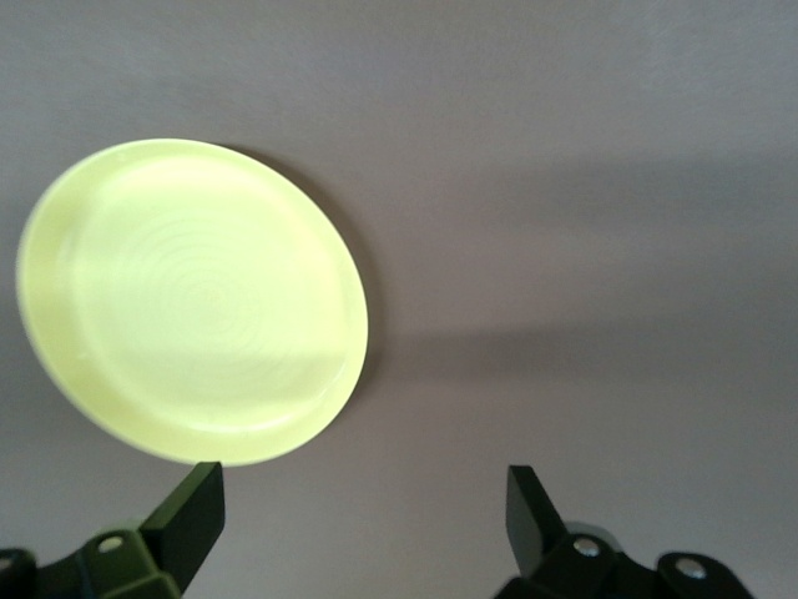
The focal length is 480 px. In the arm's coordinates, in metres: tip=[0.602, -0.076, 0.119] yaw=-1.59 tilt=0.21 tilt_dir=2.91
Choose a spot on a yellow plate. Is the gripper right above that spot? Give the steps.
Yellow plate: at (192, 302)
Where the gripper would land: (389, 341)
Offset right in the image ≈ -0.109 m
Offset up in the image ≈ 0.024 m
Image right, in the arm's axes = (cos(yaw), sin(yaw)) = (cos(-1.59), sin(-1.59)) = (-0.019, -1.000)
Image up, in the arm's axes = (-sin(yaw), cos(yaw)) = (1.000, -0.019)
Move = offset right × image right + offset up × image up = -0.109 × (-0.019, -1.000) + 0.024 × (1.000, -0.019) = (0.026, 0.109) m
New position = tip + move = (0.602, -0.076) + (0.026, 0.109) = (0.628, 0.033) m
Length of the move = √(0.026² + 0.109²) = 0.112 m
Lined up (within 0.02 m)? 0.112 ≥ 0.02, so no
